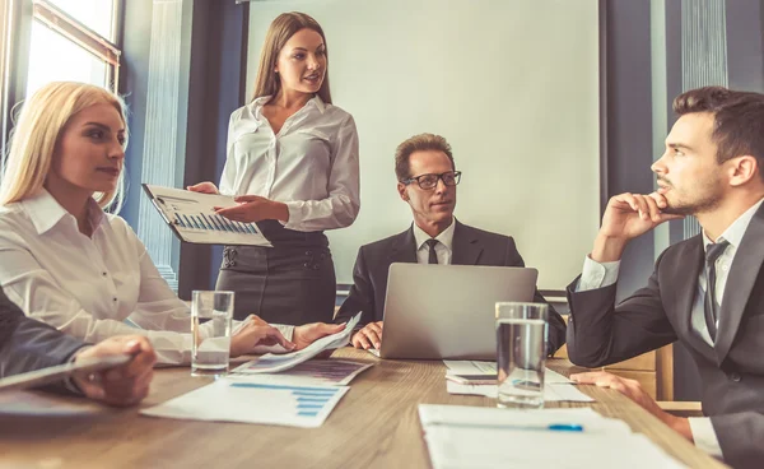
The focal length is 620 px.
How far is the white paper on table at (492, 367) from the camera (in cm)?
121.0
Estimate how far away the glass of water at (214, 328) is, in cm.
102.6
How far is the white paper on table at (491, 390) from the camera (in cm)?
94.6
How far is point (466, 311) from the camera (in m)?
1.292
